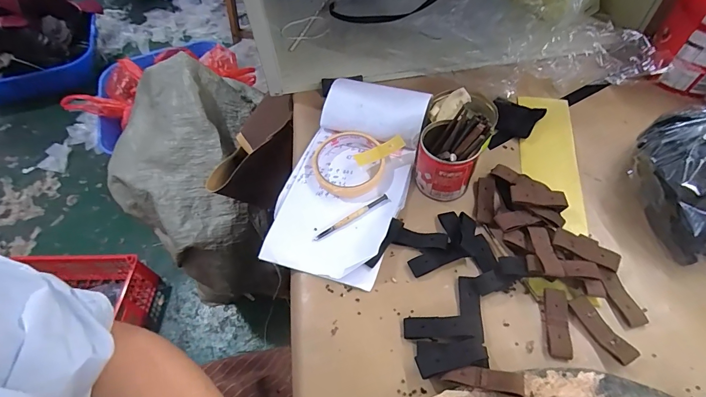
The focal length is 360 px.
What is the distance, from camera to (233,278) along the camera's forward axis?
0.911 metres

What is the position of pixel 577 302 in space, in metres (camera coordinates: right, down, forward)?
(0.213, 0.099, 0.344)

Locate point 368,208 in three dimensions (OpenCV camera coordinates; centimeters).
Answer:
(1.7, 1.2, 41.2)

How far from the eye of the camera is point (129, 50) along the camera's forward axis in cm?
219.0

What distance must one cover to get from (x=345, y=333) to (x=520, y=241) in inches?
7.98

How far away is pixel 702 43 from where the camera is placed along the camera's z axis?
457 millimetres

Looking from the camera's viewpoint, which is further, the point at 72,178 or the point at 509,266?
the point at 72,178

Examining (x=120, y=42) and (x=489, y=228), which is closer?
(x=489, y=228)

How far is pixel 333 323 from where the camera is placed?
0.347 m

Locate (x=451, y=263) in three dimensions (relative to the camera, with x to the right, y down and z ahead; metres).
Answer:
(0.102, 0.068, 0.377)

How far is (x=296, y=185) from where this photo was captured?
17.41 inches

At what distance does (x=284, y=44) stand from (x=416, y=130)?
0.330 m

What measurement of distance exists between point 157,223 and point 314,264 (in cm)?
67.5

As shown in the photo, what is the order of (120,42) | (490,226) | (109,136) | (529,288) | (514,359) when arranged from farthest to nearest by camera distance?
(120,42) > (109,136) > (490,226) > (529,288) > (514,359)

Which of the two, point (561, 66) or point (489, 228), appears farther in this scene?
point (561, 66)

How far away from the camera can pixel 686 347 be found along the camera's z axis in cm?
32.5

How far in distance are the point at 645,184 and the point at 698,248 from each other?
79 mm

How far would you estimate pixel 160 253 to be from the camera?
1.235 meters

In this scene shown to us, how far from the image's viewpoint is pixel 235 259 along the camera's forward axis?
847 mm

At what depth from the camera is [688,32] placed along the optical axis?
464mm

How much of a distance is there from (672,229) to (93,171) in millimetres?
1886

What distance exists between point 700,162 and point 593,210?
9.9 cm

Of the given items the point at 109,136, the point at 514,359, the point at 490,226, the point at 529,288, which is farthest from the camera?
the point at 109,136
